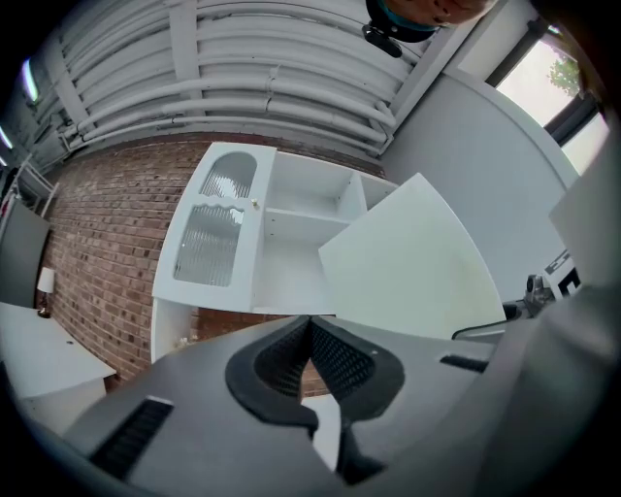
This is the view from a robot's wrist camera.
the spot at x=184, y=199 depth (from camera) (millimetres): 401
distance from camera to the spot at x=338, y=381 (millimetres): 71
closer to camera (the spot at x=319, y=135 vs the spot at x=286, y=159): spot at x=286, y=159
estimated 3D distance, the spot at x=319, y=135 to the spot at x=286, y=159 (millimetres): 930
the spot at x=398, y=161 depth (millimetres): 1205
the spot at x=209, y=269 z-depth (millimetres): 363
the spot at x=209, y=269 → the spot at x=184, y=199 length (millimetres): 274
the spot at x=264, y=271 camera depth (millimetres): 645
